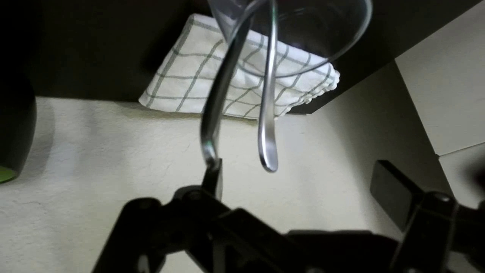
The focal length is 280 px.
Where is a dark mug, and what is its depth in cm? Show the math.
Location: (17, 97)
Endpoints: (18, 72), (18, 175)
Span in the image = 175 - 72 = 103 px
Real span ≈ 9.0 cm
Distance = focal length × real span / span in the image = 280 × 9.0 / 103 = 24.5 cm
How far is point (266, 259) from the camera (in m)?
0.075
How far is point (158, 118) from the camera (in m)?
0.394
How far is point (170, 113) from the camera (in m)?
0.406
